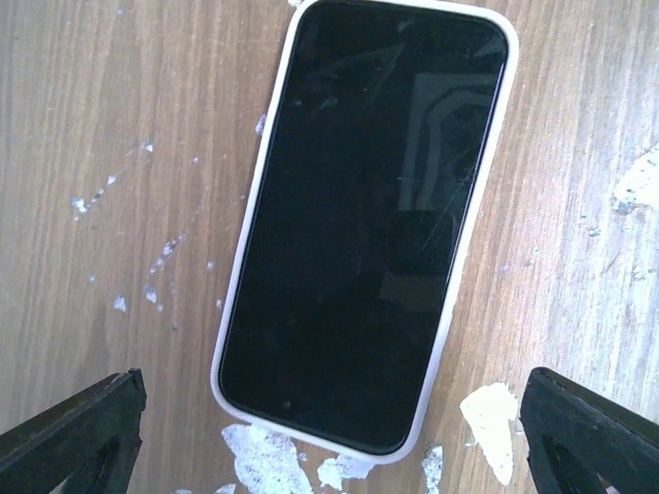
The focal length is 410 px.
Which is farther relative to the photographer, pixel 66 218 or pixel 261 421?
pixel 66 218

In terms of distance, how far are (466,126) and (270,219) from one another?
0.072 meters

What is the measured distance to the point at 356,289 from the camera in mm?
136

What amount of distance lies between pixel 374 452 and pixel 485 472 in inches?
1.52

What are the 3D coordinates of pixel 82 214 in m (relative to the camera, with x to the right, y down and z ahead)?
(-0.103, -0.015, 0.168)

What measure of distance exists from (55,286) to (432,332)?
6.18 inches

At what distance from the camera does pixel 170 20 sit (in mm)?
159

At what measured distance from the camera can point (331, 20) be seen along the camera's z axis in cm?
13.7

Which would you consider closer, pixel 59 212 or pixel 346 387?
pixel 346 387

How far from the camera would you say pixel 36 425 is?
0.225 feet

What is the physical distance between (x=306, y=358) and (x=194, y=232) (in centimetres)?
6.6

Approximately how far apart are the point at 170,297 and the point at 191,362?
27 mm

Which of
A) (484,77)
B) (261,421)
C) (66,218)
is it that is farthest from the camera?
(66,218)

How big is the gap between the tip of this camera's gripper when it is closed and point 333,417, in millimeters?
52

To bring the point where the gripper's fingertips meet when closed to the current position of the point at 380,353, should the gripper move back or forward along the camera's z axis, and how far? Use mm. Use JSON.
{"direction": "forward", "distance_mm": 40}

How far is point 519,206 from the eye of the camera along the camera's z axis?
134mm

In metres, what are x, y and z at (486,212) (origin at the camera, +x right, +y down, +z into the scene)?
(0.054, -0.013, 0.136)

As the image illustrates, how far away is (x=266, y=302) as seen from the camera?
14.3 centimetres

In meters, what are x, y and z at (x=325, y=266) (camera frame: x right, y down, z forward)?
(-0.001, 0.005, 0.138)

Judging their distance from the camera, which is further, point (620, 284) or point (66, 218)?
point (66, 218)

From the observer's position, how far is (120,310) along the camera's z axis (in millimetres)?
165

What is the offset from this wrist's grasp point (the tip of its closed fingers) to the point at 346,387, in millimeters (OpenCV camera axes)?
(6, 13, 44)

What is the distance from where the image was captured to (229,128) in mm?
155

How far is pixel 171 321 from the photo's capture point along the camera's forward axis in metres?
0.161

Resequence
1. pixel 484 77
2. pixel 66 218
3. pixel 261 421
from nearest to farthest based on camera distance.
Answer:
pixel 484 77 → pixel 261 421 → pixel 66 218

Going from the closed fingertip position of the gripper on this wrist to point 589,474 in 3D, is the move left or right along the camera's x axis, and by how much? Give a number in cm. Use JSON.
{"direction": "right", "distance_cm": 5.1}
